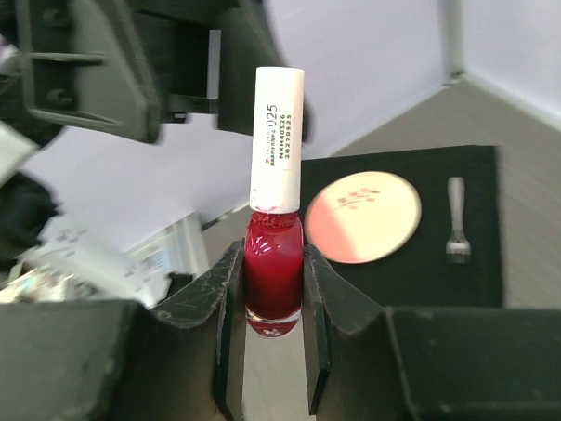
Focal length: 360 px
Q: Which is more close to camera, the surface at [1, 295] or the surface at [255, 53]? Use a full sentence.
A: Between the surface at [1, 295] and the surface at [255, 53], the one more in the foreground is the surface at [255, 53].
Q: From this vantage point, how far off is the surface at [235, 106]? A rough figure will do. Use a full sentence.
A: The photo places the surface at [235, 106] at a depth of 17 centimetres.
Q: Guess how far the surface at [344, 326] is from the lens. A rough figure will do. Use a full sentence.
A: The photo places the surface at [344, 326] at a depth of 6 centimetres.
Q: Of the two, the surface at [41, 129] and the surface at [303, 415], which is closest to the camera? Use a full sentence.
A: Weighing the surface at [41, 129] against the surface at [303, 415] for camera distance, the nearer is the surface at [41, 129].
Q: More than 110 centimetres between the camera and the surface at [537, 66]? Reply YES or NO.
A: NO.
